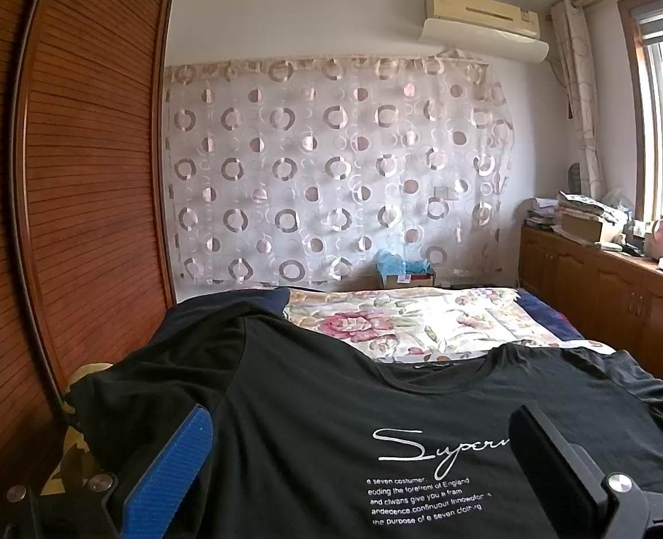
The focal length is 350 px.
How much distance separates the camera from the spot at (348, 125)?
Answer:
6.6 ft
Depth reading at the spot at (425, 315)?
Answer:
4.2 ft
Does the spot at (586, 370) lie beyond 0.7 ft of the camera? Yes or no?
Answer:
Yes
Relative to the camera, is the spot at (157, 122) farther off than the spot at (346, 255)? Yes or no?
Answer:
No
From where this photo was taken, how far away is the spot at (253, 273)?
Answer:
7.2 ft
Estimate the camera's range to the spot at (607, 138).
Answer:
5.3 ft
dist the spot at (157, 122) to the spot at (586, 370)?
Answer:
4.7 ft
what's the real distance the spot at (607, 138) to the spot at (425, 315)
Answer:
5.7 ft
